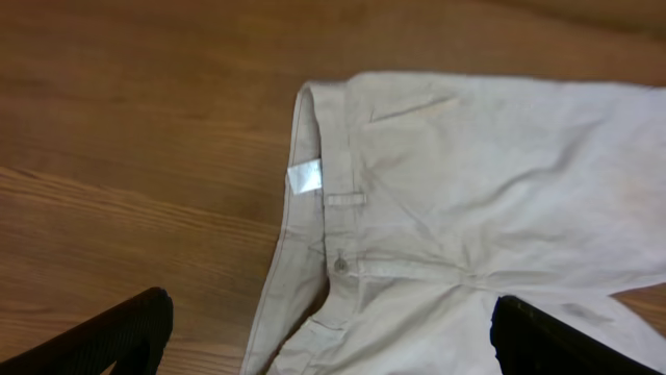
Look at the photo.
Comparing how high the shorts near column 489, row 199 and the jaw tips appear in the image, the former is higher.
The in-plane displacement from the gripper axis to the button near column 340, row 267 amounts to 0.9 centimeters right and 21.6 centimeters down.
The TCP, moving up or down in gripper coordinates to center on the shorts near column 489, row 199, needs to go 14.3 centimeters down.
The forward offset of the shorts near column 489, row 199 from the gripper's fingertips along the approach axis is 33.5 centimeters.
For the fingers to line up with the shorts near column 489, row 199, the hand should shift 21.1 centimeters right.
